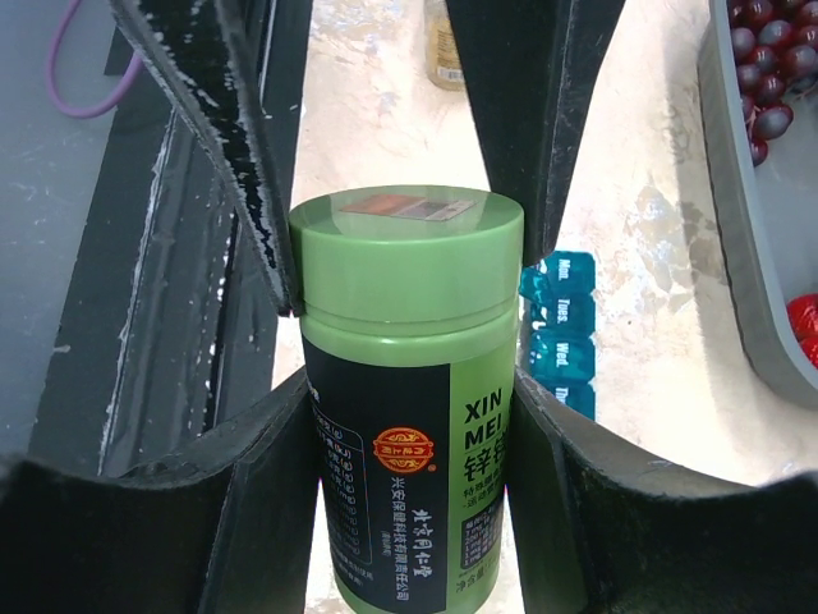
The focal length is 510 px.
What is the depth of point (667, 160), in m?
0.37
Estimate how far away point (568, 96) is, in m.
0.09
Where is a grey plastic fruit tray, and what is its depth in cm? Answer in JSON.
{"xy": [757, 239], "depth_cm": 28.4}
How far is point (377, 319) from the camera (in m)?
0.09
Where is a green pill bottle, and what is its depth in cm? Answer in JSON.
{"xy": [410, 267], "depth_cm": 8.9}
